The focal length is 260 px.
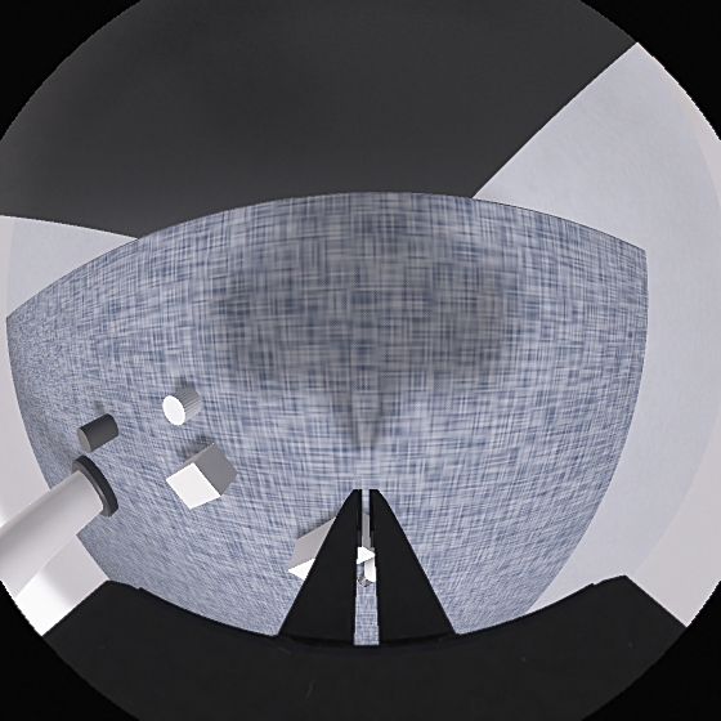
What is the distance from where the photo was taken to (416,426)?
16.0cm

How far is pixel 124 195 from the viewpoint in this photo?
0.323m

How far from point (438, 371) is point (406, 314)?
0.039 metres

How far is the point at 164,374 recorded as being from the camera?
16.1cm

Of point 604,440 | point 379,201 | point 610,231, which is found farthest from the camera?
point 610,231

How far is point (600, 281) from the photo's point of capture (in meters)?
0.135

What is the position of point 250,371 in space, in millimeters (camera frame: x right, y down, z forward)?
(-70, 7, 157)

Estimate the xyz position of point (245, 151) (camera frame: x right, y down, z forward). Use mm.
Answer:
(-204, -370, 329)

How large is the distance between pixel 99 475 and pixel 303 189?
67.8cm

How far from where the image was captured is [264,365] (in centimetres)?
15.6

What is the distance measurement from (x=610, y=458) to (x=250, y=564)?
0.386 metres

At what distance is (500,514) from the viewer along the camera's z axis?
175mm

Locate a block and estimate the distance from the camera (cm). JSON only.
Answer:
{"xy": [202, 477], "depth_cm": 14.1}

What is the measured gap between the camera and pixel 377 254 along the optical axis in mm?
141

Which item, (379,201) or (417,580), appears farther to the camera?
(379,201)

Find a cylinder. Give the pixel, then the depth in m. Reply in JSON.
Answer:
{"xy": [97, 433], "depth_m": 0.147}

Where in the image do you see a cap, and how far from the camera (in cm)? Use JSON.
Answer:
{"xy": [182, 406], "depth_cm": 14.2}

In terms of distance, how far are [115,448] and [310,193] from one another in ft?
2.128

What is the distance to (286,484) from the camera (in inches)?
6.82
